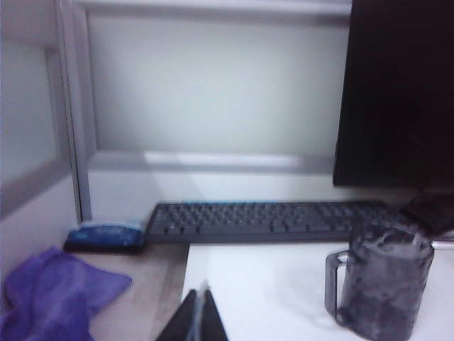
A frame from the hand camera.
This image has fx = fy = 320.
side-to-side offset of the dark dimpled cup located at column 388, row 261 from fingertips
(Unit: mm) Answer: right: 149mm
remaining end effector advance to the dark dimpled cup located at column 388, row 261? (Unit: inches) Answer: 6.1in
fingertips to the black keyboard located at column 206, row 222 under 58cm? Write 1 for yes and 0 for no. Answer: 1
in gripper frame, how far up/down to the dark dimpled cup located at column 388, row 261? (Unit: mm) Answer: down: 135mm
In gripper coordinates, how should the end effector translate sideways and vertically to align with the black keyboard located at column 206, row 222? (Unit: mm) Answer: left: 39mm; down: 250mm
